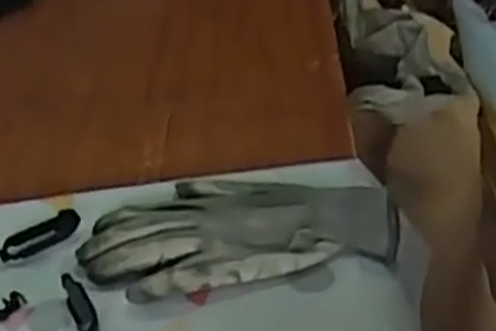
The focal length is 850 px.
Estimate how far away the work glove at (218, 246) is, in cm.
60.5
